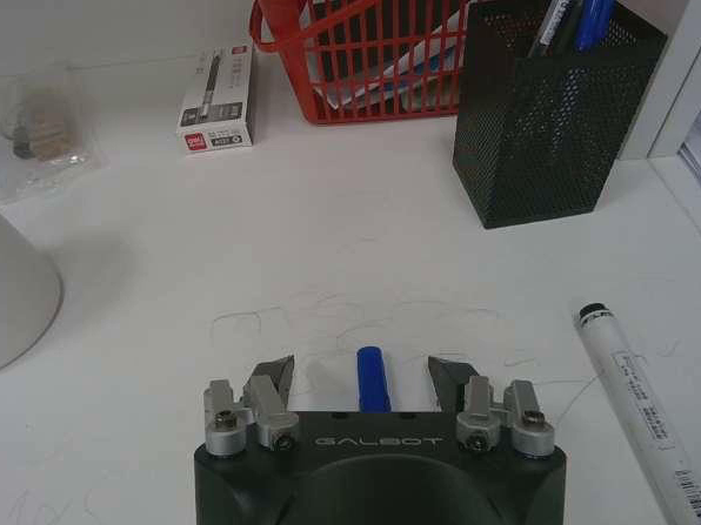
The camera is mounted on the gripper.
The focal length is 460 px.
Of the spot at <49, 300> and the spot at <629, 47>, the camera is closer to the spot at <629, 47>.
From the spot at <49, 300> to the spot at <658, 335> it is 0.34 m.
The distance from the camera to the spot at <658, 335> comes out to 0.24 m.
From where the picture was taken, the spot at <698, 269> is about 0.26 m away.
